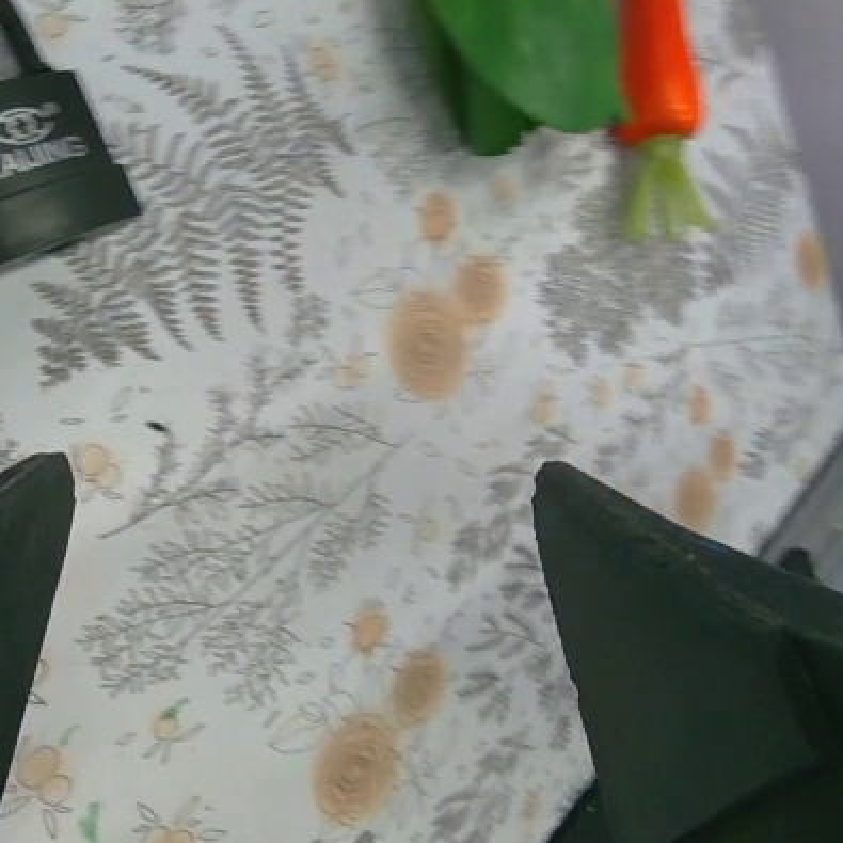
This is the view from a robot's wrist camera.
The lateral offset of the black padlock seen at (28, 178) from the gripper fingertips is 7.7 cm left.
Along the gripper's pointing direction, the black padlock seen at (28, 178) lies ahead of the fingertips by 10.9 cm.
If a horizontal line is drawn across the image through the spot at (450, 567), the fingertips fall above it.
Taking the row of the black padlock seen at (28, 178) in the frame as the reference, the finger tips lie below it.
